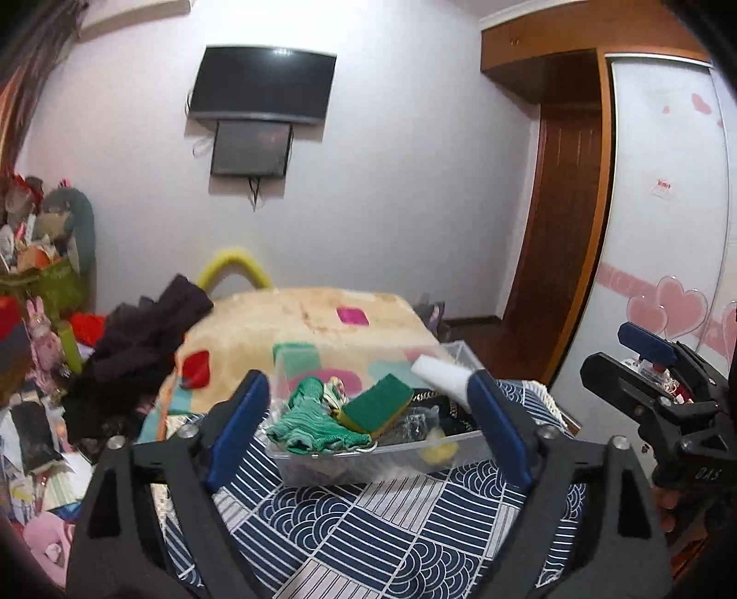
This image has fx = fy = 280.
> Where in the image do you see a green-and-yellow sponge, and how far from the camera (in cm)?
(377, 405), 24.8 cm
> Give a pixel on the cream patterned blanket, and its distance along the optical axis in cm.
(313, 323), 76.1 cm
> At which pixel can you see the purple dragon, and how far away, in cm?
I don't see the purple dragon anywhere in the frame.
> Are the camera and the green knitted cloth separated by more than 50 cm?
No
